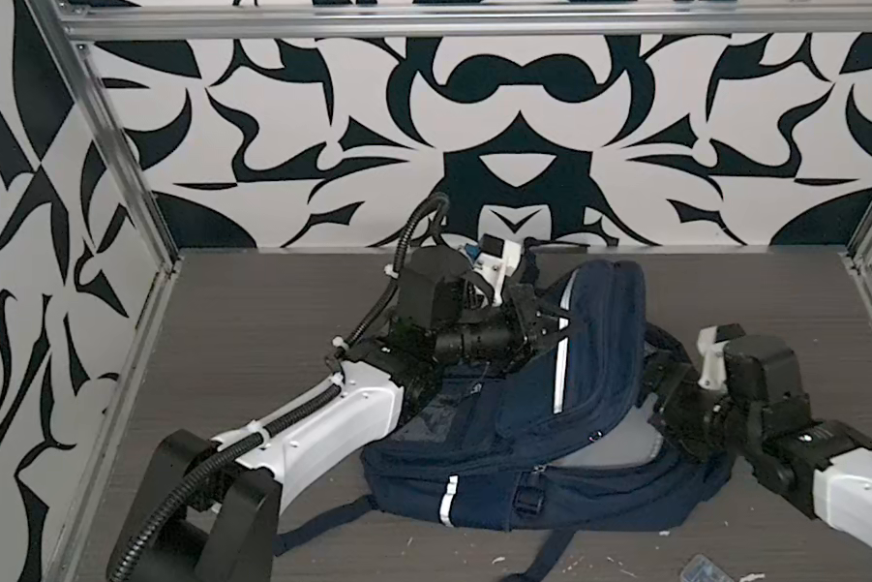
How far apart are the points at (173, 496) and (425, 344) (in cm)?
30.3
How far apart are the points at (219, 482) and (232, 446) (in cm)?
2.7
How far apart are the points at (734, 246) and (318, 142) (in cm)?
72.8
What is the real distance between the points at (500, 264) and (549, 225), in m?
0.47
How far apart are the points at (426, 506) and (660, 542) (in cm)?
29.9
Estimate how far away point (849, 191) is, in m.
1.20
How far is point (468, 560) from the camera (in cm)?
90.4
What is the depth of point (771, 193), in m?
1.21
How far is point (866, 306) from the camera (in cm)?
121.3
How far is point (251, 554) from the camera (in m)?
0.47
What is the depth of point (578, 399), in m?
0.78
